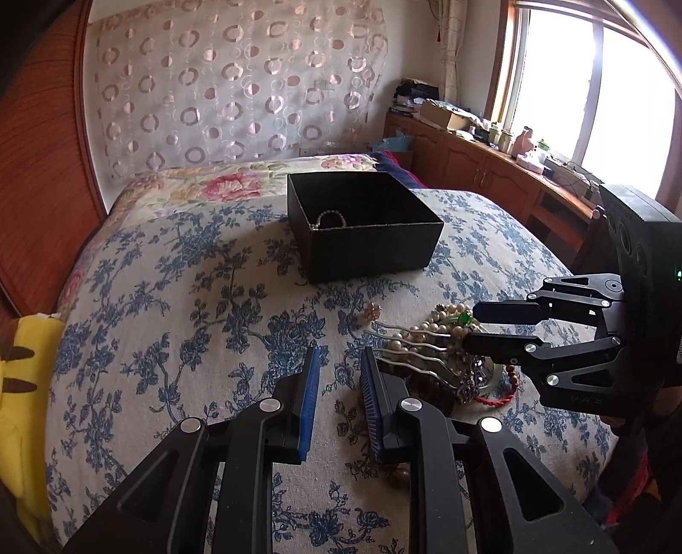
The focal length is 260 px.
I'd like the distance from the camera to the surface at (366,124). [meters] Estimated at 1.886 meters.
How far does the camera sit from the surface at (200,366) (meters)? Around 0.165 meters.
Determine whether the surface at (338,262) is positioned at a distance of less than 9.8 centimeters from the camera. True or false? False.
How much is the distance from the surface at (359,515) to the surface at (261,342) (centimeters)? 13.8 centimeters or so.
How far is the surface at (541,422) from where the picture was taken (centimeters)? The depth is 14.7 centimeters.
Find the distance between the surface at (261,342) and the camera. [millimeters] The surface at (261,342) sits about 187 millimeters away.
